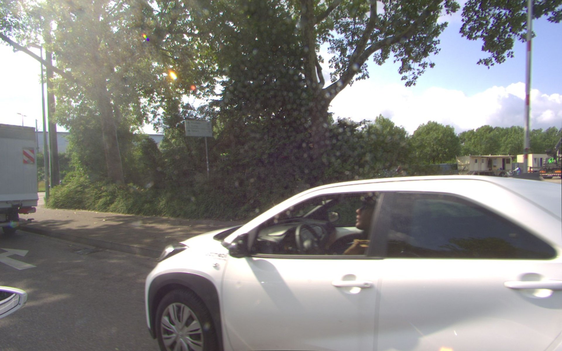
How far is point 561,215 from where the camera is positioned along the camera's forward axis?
52.3 inches

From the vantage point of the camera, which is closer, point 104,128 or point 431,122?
point 104,128

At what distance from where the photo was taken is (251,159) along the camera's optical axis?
940 centimetres

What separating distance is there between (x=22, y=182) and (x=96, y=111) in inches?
388

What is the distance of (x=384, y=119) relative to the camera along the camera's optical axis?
4409cm

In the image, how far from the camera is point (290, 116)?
8.60 meters

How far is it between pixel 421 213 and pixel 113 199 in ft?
46.4

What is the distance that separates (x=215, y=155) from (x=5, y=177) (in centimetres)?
673

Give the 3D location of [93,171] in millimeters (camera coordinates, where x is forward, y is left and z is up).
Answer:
(15519, 10151, 471)

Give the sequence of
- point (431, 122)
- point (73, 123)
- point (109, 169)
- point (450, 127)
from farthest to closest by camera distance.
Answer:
point (431, 122), point (450, 127), point (73, 123), point (109, 169)

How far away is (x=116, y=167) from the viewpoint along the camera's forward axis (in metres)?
15.1

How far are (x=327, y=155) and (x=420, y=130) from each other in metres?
47.9

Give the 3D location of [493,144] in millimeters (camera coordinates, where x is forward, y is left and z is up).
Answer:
(51823, -38347, 6319)

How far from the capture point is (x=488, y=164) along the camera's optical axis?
4782 centimetres

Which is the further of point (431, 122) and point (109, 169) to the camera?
point (431, 122)

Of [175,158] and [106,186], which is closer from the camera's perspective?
[175,158]

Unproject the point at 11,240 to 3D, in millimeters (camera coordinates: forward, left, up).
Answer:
(7863, 7372, -1562)

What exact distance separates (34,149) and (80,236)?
3.41 meters

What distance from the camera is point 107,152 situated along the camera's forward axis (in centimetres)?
1495

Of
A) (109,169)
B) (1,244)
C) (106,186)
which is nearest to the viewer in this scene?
(1,244)

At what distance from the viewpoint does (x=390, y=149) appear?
7100 millimetres

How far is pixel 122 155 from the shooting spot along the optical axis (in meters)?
18.8

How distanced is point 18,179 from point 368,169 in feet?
33.9
